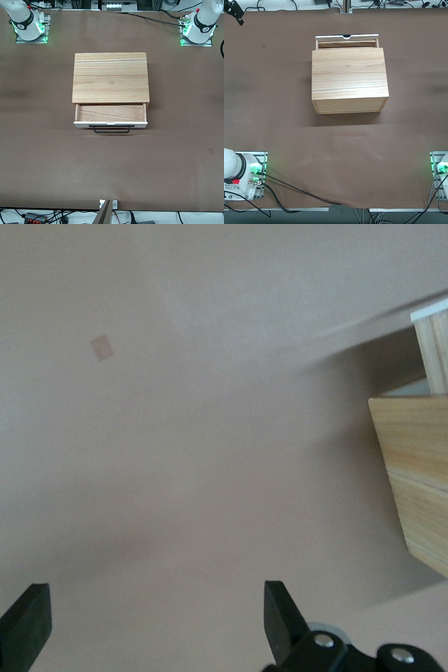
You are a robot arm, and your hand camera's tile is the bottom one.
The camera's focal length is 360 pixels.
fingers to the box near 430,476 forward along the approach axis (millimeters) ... 285
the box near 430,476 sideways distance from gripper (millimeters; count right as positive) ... 320
